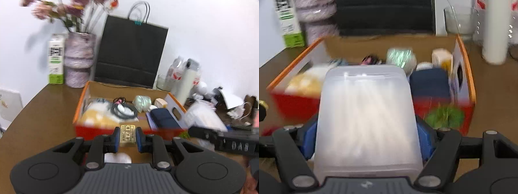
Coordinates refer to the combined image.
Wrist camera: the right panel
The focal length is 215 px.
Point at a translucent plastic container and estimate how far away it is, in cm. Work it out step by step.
Location: (367, 113)
Opposite edges: (317, 125), (415, 120)
Span in the image = sqrt((415 - 317)^2 + (125 - 120)^2) = 98 px
True span ≈ 5.2 cm
Distance from the camera = focal length * true span / span in the image = 215 * 5.2 / 98 = 11.4 cm
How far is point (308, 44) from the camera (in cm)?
66.9
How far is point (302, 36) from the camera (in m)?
0.668
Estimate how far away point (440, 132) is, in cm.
9.6
